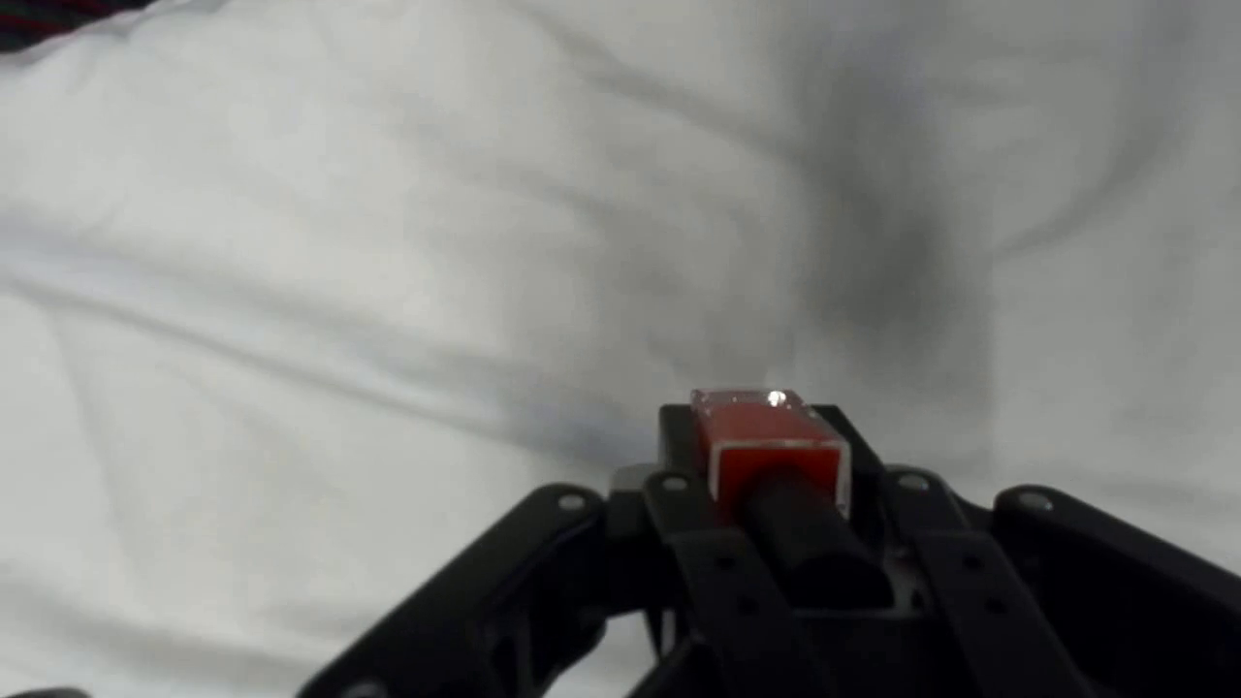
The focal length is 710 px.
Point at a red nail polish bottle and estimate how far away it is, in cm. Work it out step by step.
Pixel: (761, 422)
Edges: (707, 454), (849, 452)
Size in pixels = sqrt((849 - 707)^2 + (454 - 452)^2) = 142 px
Physical size ≈ 2.8 cm
Distance from the camera = focal length * physical size / size in pixels = 710 * 2.8 / 142 = 14.0 cm
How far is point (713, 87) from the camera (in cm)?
19.3
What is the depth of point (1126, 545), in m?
0.107
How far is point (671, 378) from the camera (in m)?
0.218
